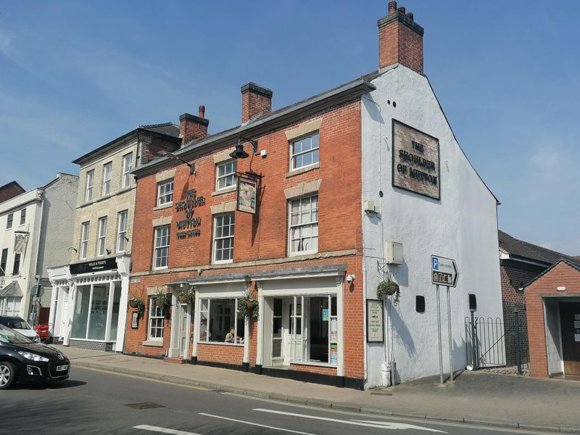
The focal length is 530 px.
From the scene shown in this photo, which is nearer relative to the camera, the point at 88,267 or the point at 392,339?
the point at 392,339

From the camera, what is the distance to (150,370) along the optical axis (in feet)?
56.7

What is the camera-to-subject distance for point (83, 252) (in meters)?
28.8

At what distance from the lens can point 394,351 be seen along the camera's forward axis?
50.0 feet

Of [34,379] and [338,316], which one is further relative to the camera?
[338,316]

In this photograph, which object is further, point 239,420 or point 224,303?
point 224,303

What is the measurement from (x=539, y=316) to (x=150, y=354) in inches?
594

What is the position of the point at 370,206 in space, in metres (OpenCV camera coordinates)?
(2.33, -0.33, 15.30)

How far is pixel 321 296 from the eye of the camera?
16.2 m

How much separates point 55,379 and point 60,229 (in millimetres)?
27524

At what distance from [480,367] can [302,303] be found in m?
7.22

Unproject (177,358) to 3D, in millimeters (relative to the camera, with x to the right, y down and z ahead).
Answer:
(-4384, 5520, 20625)

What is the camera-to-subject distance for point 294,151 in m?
18.1

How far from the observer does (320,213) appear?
16.4 meters

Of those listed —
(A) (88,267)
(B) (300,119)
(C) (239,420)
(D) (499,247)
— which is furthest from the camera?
(A) (88,267)

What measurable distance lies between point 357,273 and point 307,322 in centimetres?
280

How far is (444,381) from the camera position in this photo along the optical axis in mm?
15773

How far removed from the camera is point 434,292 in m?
17.3

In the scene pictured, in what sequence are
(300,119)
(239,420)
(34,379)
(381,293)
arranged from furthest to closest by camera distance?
(300,119) > (381,293) > (34,379) > (239,420)

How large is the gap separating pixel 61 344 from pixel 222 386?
17394mm

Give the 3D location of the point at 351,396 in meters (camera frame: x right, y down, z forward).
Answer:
(1.53, 4.47, 13.12)

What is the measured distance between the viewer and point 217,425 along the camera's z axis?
28.1 ft

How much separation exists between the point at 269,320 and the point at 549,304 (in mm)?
8716
